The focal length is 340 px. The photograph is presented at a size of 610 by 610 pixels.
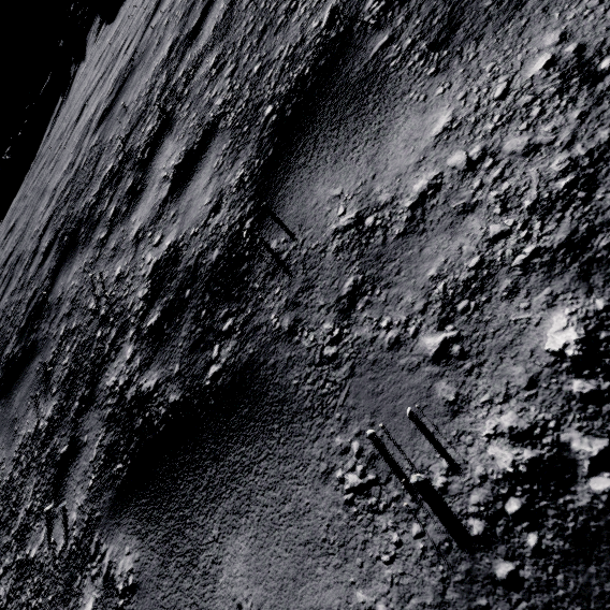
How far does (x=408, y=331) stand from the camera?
99 centimetres

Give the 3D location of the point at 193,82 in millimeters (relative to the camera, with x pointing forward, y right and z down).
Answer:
(3032, -965, -1932)

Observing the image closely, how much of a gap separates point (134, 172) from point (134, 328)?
6.36ft

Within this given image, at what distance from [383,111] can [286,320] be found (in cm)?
89

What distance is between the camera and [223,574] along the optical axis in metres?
1.17

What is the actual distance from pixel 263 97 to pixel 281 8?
0.72 m

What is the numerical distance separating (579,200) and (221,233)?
5.11 feet

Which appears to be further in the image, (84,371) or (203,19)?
(203,19)

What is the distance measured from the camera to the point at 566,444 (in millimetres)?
683

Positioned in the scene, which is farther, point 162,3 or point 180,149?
point 162,3

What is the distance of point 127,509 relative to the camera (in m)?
1.70

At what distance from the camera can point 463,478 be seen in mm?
784

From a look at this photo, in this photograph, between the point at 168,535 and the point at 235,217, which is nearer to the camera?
the point at 168,535

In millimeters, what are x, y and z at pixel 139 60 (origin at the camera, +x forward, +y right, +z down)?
(4993, -2369, -3484)

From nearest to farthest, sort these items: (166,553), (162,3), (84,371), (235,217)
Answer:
(166,553) → (235,217) → (84,371) → (162,3)

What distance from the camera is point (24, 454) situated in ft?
10.3

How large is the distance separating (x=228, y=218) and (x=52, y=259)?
14.3 feet

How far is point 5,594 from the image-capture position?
2458mm

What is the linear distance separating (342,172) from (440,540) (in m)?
1.25

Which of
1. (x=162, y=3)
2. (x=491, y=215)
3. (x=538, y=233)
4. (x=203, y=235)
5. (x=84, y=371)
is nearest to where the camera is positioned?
(x=538, y=233)

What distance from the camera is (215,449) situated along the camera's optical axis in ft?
4.58

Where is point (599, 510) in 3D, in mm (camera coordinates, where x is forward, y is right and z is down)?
(624, 543, 379)

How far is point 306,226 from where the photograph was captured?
144 cm
